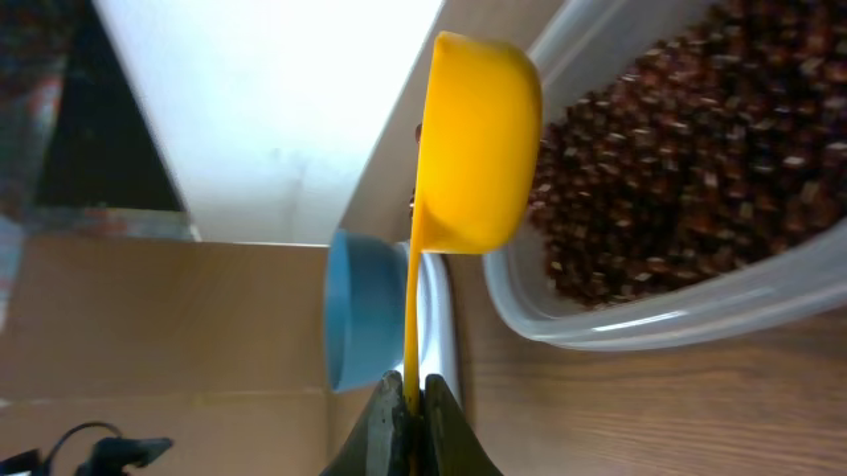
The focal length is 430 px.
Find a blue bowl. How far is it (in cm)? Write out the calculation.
Location: (365, 266)
Endpoints: (360, 385), (367, 237)
Apparent size = √((367 - 360)² + (385 - 237)²) = 148 px
Actual size ≈ 14.1 cm
Distance = focal length × actual size / apparent size = 430 × 14.1 / 148 = 41.0 cm
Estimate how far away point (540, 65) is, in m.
0.18
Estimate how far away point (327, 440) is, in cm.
112.7
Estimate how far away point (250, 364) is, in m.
1.14
